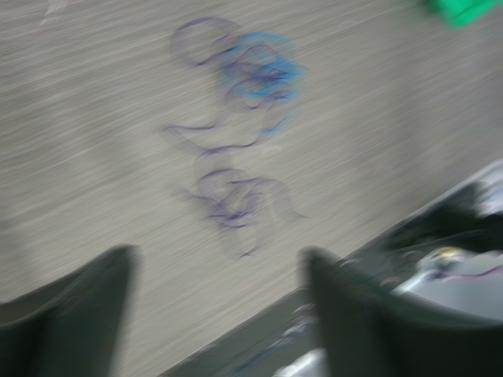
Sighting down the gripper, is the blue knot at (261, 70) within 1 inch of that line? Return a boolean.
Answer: false
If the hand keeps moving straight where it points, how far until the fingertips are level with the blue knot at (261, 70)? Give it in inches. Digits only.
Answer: 10.3
